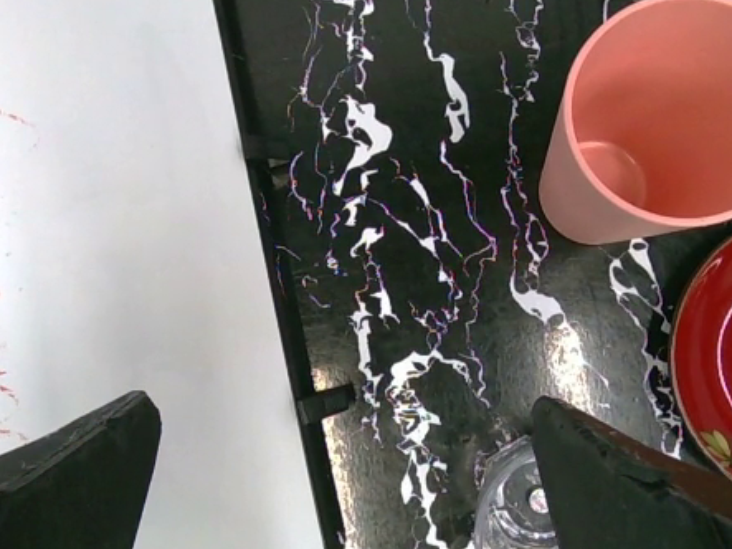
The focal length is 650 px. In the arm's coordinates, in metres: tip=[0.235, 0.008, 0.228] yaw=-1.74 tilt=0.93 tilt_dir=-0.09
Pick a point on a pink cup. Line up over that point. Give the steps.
Pink cup: pixel (681, 124)
Spot straight below the gripper: (391, 380)
Error right in the image ≈ 0.138 m
Error up in the image ≈ 0.124 m
Image right, in the arm's axes = (cos(yaw), sin(yaw)) = (cos(-1.74), sin(-1.74)) = (-0.168, -0.986)
Image up, in the arm's axes = (-sin(yaw), cos(yaw)) = (0.986, -0.168)
Move = error right × image right + error up × image up = 0.138 × (-0.168, -0.986) + 0.124 × (0.986, -0.168) = (0.099, -0.157) m
New position = tip + move = (0.235, 0.008) + (0.099, -0.157) = (0.334, -0.149) m
Distance to move = √(0.099² + (-0.157)²) = 0.186 m
Already lined up (within 0.02 m)? 0.186 ≥ 0.02, so no
